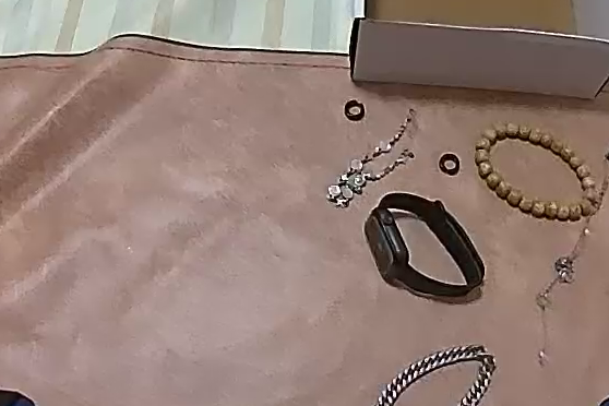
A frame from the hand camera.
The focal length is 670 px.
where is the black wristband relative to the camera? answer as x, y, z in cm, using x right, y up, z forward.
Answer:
(4.3, -2.1, 40.2)
